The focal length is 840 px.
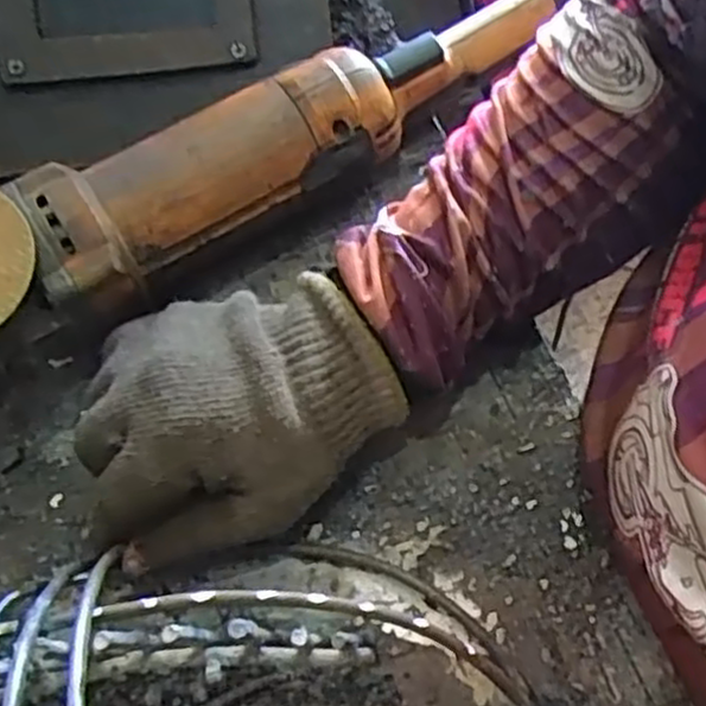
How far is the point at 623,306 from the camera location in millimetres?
364

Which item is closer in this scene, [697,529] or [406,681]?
[697,529]

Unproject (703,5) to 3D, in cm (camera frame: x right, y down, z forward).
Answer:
(12.3, -12.3, 28.4)

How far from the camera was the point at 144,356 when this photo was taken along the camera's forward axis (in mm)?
337

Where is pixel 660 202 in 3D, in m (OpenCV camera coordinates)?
(0.130, -0.064, 0.344)

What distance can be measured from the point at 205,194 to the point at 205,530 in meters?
0.151

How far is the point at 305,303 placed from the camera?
0.356 meters

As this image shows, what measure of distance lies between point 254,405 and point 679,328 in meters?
0.163

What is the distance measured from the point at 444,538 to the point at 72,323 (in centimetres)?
19.0

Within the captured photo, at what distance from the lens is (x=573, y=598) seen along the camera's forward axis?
1.137ft

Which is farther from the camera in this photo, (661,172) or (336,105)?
(336,105)

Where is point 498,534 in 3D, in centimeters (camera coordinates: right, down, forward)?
(6.4, 7.9, 36.3)

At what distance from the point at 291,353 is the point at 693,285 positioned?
0.527 feet

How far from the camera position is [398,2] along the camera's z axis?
1.450 metres

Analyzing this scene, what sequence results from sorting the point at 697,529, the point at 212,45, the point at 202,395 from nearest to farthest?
1. the point at 697,529
2. the point at 202,395
3. the point at 212,45

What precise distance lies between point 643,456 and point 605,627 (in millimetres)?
86

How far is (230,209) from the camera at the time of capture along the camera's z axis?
1.293ft

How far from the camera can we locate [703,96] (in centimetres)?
32.2

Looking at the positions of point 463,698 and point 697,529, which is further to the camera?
point 463,698

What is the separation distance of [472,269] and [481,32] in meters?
0.161

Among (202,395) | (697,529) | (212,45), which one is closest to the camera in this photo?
(697,529)

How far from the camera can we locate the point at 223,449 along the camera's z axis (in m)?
0.324

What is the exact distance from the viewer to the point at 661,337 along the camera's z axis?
30.8 centimetres
